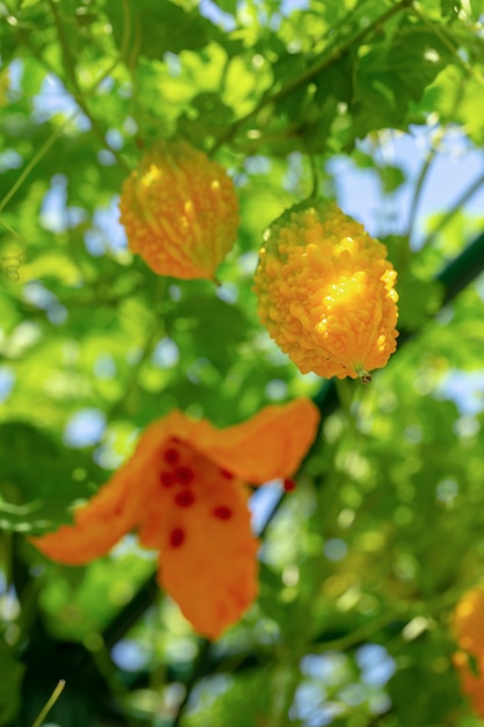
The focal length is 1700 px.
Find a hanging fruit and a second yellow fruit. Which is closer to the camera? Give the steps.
Hanging fruit: at (326, 293), depth ≈ 88.3 cm
Second yellow fruit: at (180, 210), depth ≈ 99.8 cm
Depths: 88.3 < 99.8
Answer: hanging fruit
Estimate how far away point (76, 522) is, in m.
1.161
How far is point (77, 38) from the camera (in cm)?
111.0
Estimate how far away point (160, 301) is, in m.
1.294
